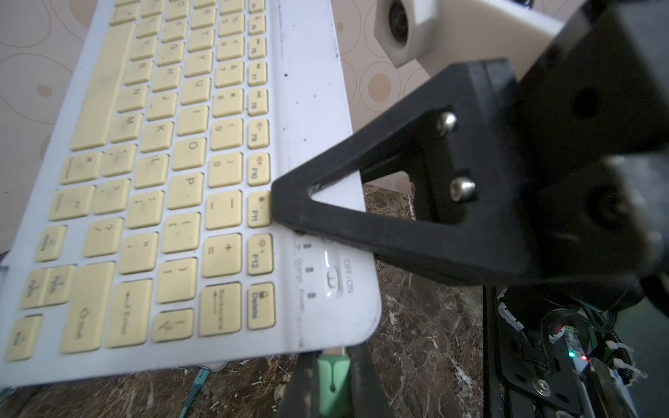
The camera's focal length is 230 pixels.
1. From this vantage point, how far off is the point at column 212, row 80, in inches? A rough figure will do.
About 5 inches.
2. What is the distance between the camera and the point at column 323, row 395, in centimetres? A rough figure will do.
About 7 centimetres.
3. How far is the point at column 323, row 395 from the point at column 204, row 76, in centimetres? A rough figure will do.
About 14 centimetres.
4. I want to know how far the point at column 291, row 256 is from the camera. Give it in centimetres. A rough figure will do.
About 8 centimetres.
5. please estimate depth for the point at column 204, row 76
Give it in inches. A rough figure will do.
About 5 inches.
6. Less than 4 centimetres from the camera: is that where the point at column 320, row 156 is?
No.
